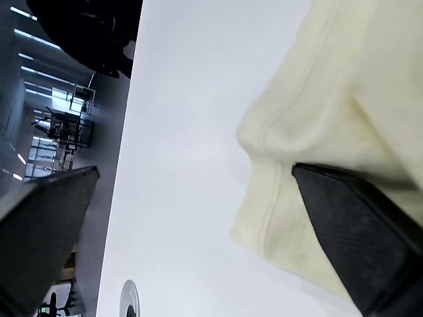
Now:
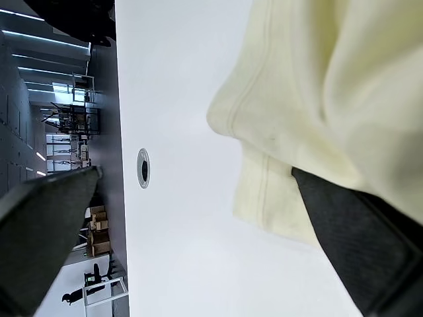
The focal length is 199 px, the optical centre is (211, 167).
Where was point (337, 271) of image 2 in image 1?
on the gripper
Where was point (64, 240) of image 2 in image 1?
on the gripper
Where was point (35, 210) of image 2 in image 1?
on the gripper
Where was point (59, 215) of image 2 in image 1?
on the gripper
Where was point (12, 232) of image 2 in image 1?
on the gripper
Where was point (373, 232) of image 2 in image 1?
on the gripper
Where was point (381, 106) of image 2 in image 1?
out of view
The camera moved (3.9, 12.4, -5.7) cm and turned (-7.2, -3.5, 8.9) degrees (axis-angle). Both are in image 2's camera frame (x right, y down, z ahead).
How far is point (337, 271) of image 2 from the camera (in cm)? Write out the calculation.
In image 1: it moves with the camera, so can't triangulate
Depth by eye: about 6.3 cm
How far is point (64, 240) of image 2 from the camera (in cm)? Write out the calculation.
In image 1: it moves with the camera, so can't triangulate
Depth by eye: about 6.9 cm
